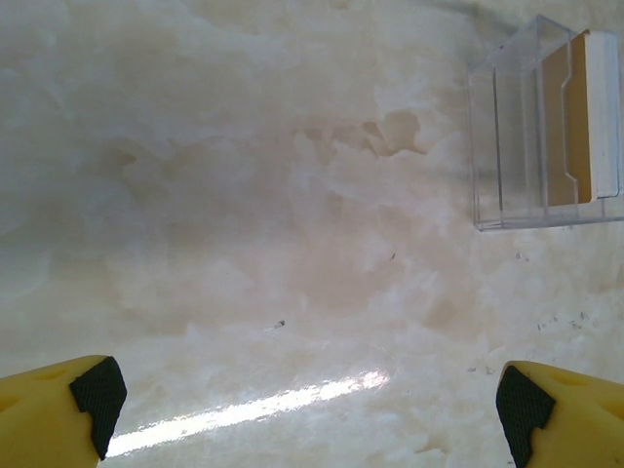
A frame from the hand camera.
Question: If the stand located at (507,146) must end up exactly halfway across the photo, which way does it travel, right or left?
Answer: Left.

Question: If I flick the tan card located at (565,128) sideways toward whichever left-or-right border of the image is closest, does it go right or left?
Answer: Right.

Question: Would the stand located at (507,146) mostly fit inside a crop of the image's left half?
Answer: No.

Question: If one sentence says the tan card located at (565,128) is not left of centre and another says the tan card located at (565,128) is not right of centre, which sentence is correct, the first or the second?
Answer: The first.

